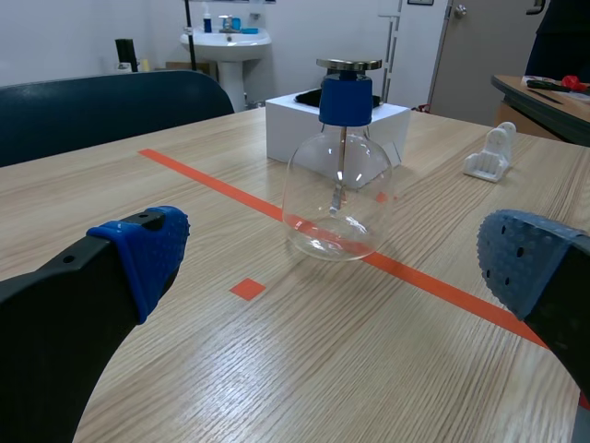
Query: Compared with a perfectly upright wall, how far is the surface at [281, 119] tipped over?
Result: 3°
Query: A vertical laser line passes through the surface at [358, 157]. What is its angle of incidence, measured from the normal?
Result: 38°
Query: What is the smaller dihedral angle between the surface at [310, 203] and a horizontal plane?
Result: 74°
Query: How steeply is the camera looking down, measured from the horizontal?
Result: 31°
